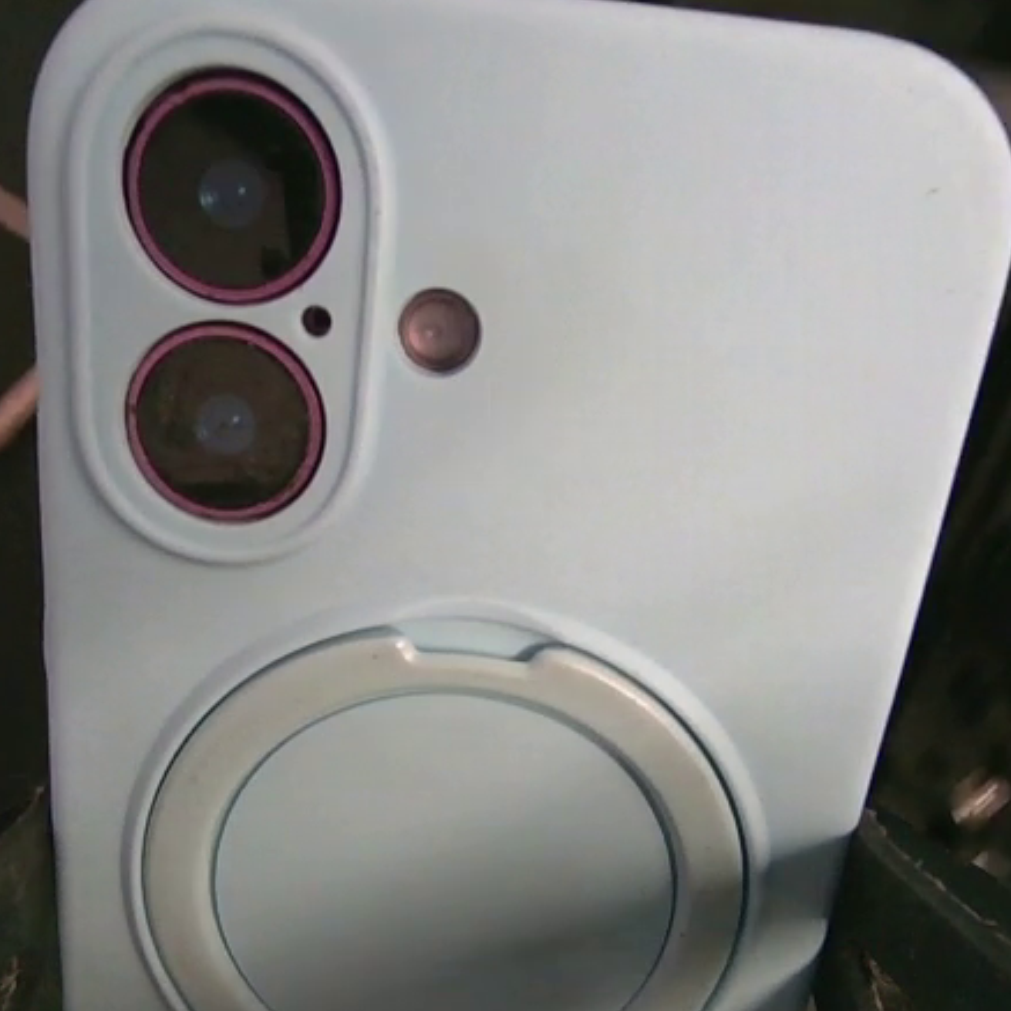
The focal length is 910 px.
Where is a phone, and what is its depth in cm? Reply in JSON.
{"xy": [512, 345], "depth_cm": 7.4}
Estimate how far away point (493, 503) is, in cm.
7.8
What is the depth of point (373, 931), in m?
0.087
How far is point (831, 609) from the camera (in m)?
0.081
